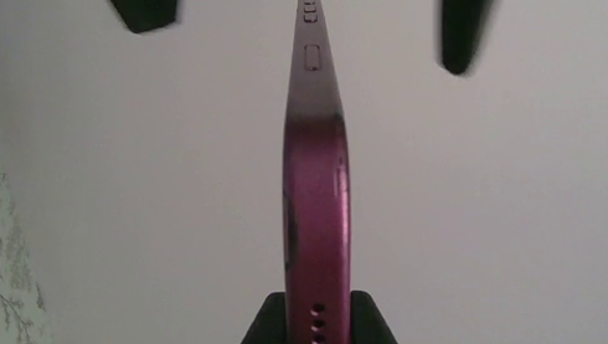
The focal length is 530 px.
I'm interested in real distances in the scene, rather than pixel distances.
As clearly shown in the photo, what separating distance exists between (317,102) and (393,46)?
0.472 m

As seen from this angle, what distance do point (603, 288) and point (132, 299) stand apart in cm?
52.7

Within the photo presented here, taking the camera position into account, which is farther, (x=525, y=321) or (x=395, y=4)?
(x=525, y=321)

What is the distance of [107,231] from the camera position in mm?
573

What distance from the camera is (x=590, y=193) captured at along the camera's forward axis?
57.1 centimetres

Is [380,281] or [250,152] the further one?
[380,281]

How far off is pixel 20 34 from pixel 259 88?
0.786 feet

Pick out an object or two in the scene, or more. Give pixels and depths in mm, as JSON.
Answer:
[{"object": "magenta phone case", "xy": [317, 191], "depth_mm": 67}]

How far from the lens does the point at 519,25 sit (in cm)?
51.8

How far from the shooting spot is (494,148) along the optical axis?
554mm

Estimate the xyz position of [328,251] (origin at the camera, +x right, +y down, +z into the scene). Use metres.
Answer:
(0.003, 0.010, 0.069)

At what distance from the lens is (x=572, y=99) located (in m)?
0.541

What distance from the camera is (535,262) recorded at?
59.3 cm

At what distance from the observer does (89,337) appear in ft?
1.989

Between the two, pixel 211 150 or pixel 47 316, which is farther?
pixel 47 316

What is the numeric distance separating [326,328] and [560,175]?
56.1cm

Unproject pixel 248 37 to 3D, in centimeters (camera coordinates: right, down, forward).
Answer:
(-5.4, -13.3, 52.1)

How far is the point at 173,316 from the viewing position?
602mm
